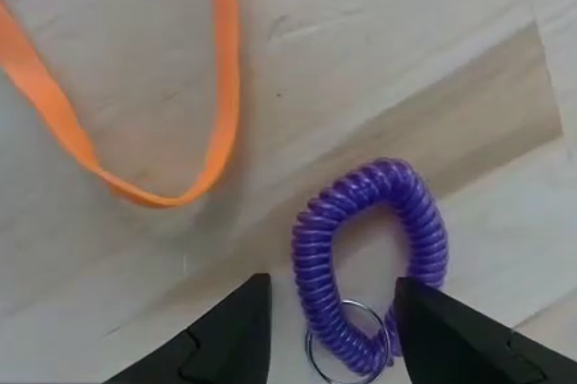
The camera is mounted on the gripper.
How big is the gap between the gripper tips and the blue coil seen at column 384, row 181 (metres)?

0.033 metres

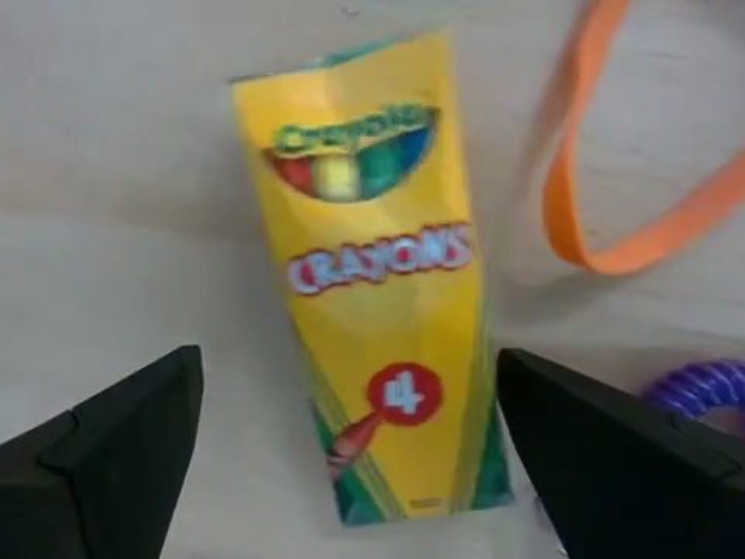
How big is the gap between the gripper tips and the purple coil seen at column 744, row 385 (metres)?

0.080 metres

